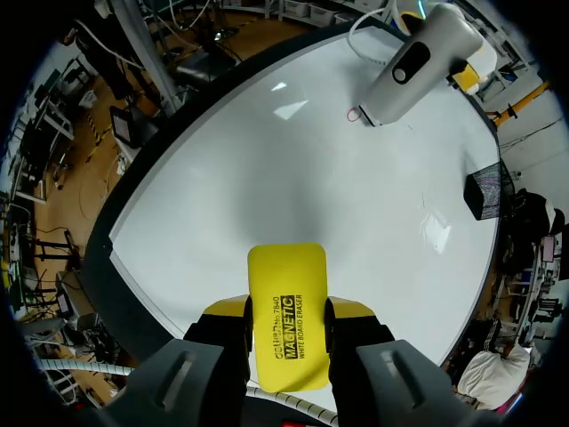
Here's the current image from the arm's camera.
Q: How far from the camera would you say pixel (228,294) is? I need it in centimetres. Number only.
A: 18.3
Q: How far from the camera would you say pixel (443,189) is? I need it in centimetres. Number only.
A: 22.6
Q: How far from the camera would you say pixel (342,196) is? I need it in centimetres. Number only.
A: 20.8
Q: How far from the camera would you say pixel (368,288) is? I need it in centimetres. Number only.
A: 19.5
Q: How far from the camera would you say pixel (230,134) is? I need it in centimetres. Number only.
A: 20.9
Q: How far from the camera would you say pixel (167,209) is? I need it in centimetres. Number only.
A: 19.0
